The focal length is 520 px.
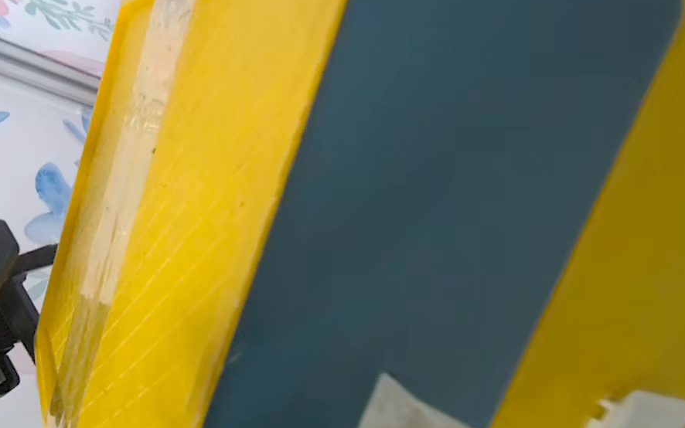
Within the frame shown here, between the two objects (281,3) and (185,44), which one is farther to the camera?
(185,44)

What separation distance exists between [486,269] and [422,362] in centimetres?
2.1

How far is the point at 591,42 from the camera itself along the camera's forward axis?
0.109 m

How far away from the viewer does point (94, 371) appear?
0.509ft

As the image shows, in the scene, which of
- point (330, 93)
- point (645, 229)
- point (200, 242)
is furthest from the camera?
point (645, 229)

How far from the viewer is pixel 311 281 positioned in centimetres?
9.1

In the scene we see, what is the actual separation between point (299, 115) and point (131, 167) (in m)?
0.115

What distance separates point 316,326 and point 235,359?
1.6 centimetres

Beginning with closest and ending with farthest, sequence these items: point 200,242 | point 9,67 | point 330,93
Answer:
point 330,93 < point 200,242 < point 9,67

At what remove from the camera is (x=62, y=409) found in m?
0.175

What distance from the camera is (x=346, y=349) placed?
0.097 m

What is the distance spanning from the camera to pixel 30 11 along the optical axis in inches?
19.75

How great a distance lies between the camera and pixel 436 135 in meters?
0.097

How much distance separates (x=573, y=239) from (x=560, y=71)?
31mm

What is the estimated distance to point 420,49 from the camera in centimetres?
9.2

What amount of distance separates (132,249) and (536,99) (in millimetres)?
111

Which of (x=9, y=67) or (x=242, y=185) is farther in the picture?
(x=9, y=67)

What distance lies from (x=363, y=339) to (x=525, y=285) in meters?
0.036

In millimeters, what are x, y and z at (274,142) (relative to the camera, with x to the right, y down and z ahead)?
(-12, -11, 92)

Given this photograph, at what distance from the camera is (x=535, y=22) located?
10.2 centimetres

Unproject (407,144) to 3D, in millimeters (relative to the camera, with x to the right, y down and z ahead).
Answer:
(10, -10, 95)

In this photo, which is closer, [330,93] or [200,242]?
[330,93]

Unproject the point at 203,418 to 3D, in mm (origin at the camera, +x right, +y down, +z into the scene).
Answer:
(-24, 33, 85)
